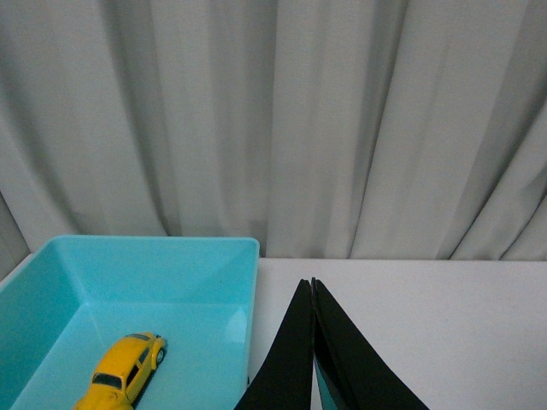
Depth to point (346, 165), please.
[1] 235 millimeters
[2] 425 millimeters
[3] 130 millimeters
2
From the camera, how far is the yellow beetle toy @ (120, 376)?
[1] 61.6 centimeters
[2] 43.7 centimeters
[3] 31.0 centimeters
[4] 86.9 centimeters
3
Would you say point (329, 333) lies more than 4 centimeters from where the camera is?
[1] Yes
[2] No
1
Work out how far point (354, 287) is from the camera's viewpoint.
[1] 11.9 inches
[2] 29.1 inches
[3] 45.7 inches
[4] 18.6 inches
4
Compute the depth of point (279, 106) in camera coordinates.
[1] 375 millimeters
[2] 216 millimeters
1
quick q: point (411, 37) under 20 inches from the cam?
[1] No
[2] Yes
2
